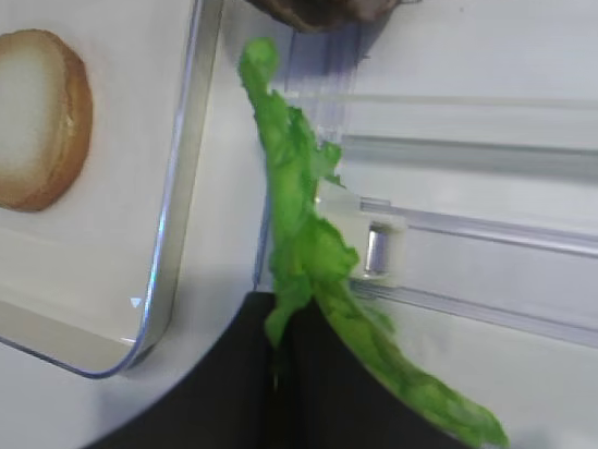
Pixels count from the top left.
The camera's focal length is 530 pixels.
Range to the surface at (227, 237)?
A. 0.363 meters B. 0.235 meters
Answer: B. 0.235 meters
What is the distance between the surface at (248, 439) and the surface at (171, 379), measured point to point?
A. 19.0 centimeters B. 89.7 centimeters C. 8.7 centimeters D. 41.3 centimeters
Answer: A. 19.0 centimeters
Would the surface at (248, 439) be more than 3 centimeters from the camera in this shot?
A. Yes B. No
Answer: A. Yes
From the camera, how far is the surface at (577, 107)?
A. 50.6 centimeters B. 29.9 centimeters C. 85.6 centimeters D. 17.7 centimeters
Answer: D. 17.7 centimeters
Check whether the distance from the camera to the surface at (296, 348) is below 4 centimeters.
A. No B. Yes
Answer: A. No
